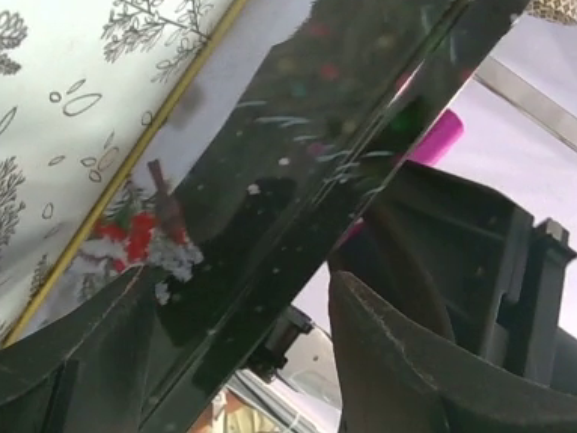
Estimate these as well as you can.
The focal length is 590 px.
<question>which is nearer, pixel (35, 421) or pixel (229, 281)</question>
<answer>pixel (35, 421)</answer>
<question>Is pixel (121, 119) farther from the camera than pixel (463, 380), or is it the other way around?</question>
<answer>pixel (121, 119)</answer>
<question>Give me the range from the camera to pixel (83, 388). Use metres.</question>
<answer>about 0.085 meters</answer>
<question>Is pixel (466, 273) at a shallower depth than pixel (24, 408)?</question>
<answer>no</answer>
<question>If I drew a straight line from pixel (35, 421) to pixel (24, 408), how long would it be in metres?</question>
<answer>about 0.004 meters</answer>
<question>Not the pixel distance, the real one: how far is pixel (83, 388) from pixel (229, 281) in metres?</question>
<answer>about 0.074 meters</answer>
